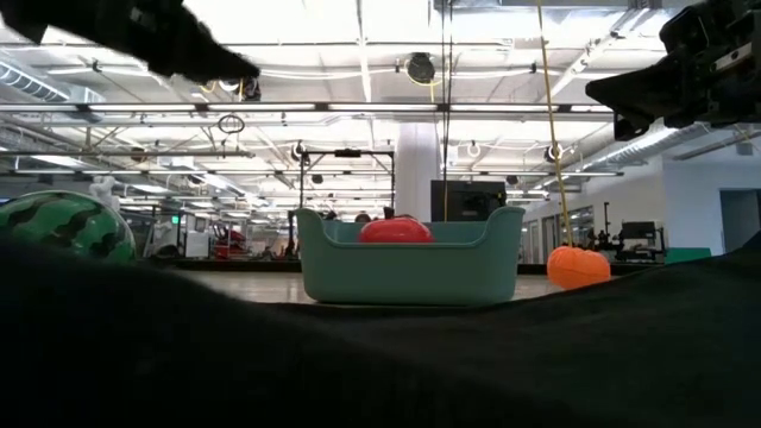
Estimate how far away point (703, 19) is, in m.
0.356
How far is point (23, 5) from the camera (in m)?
0.342
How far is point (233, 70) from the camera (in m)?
0.369
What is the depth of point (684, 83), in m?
0.342
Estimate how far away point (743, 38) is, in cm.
31.2
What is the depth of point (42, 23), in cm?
36.6
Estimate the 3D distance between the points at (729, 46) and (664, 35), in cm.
6.5
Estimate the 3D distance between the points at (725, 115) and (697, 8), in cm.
10.2
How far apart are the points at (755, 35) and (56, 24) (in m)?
0.576
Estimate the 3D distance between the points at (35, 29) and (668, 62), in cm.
58.6
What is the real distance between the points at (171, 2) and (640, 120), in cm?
47.8
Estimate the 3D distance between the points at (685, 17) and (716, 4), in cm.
2.4
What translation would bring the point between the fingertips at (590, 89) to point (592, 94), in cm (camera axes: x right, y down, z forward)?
0.0, 0.6, -0.5
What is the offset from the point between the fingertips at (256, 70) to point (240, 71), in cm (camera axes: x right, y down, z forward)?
-1.2, 0.4, -0.8
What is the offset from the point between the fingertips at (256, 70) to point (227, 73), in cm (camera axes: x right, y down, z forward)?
-2.4, 0.6, -1.1
